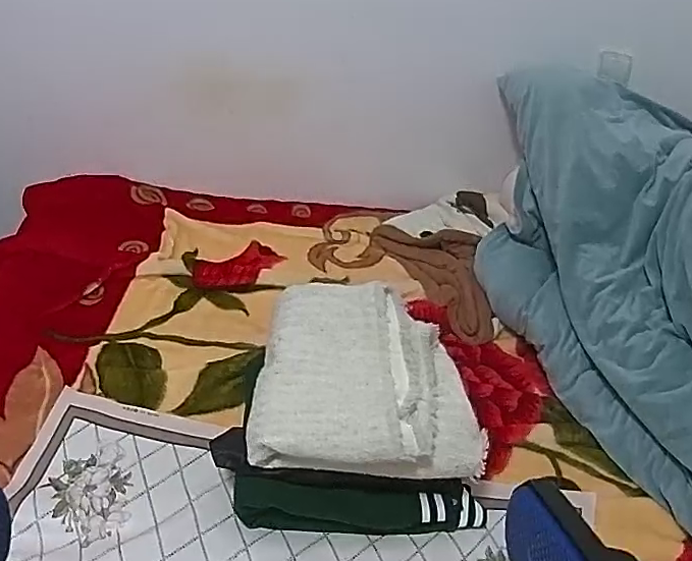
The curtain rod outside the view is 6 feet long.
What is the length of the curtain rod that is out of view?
The curtain rod is 6 feet long.

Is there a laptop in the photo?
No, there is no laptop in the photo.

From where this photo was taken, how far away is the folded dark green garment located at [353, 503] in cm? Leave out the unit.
75.3

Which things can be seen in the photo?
Floral blanket, folded fabrics, blue comforter, grid-pattern mat, wall

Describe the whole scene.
Several folded fabric items are stacked on a surface covered by a colourful floral blanket and a mat with a grid pattern. A rumpled light blue comforter is heaped on the right, and a plain pale wall is behind everything.

